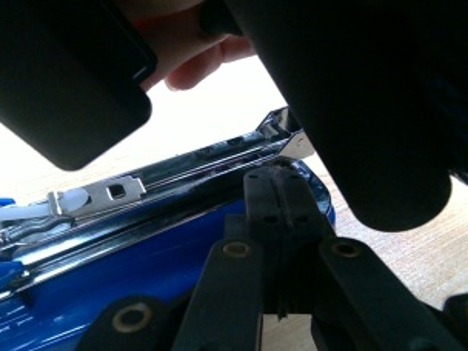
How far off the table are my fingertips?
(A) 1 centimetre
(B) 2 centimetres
(B)
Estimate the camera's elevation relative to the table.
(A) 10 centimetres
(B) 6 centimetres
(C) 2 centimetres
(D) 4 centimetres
(A)
